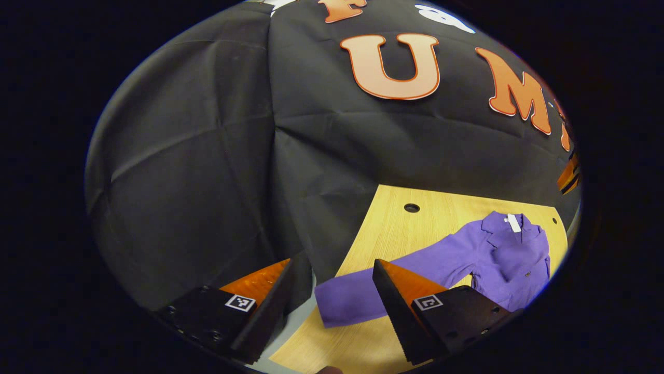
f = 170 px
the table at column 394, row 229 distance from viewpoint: 43 centimeters
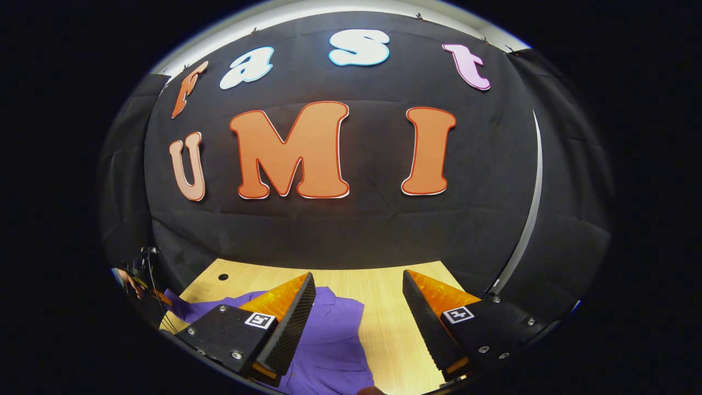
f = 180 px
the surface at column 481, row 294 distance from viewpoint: 67 centimeters
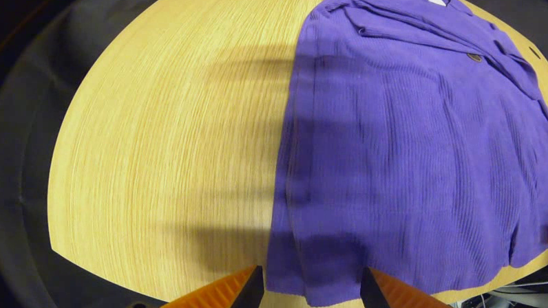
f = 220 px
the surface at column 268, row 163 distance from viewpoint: 16 centimeters
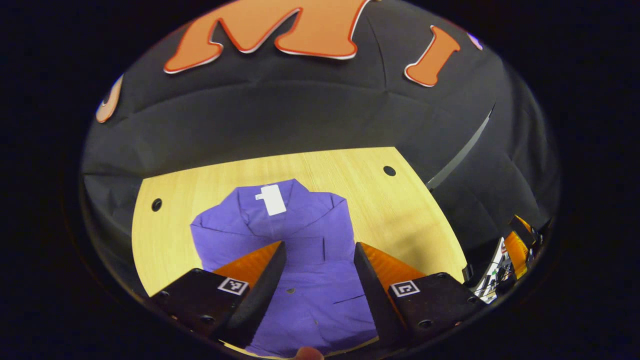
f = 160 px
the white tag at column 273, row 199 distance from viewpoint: 43 centimeters
